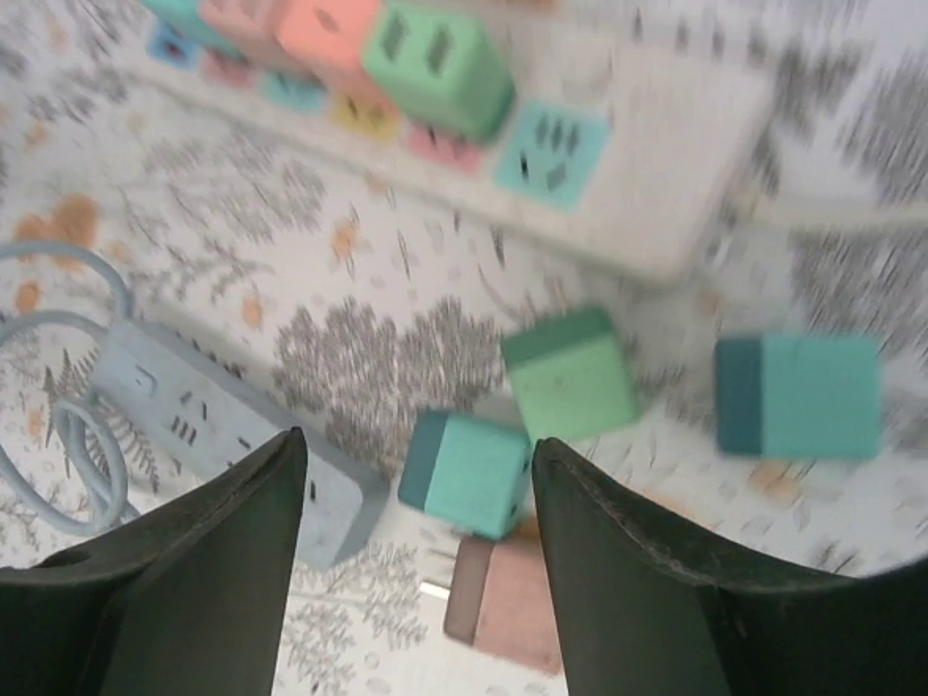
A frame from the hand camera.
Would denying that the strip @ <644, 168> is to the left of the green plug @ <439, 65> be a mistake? No.
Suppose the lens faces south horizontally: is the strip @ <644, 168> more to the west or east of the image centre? West.
